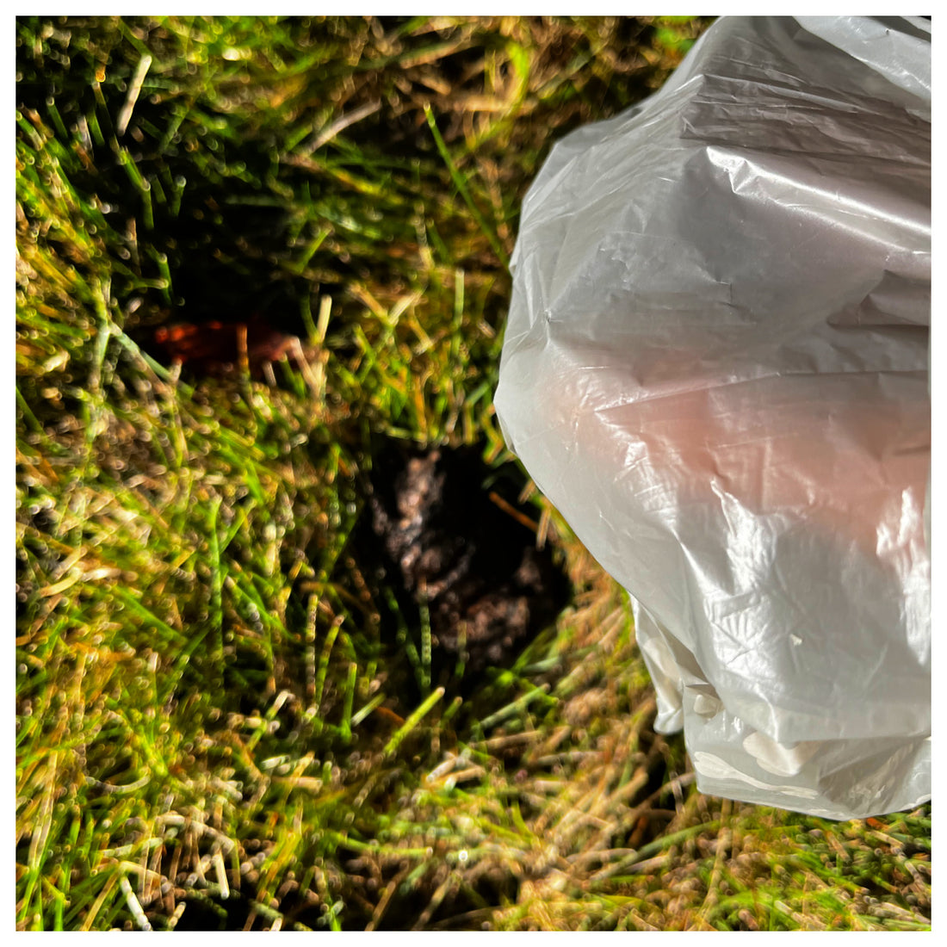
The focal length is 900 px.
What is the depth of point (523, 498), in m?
0.36
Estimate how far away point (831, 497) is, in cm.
23.2
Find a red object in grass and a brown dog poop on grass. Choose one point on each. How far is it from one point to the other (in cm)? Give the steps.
Red object in grass: at (224, 344), depth ~ 36.0 cm
Brown dog poop on grass: at (461, 550), depth ~ 34.9 cm
Difference across the image ~ 12.6 cm
Depth difference = 36.0 - 34.9 = 1.1 cm
Distance = sqrt(difference across the image**2 + depth difference**2) = sqrt(12.6**2 + 1.1**2) = 12.6 cm
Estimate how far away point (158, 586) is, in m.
0.34
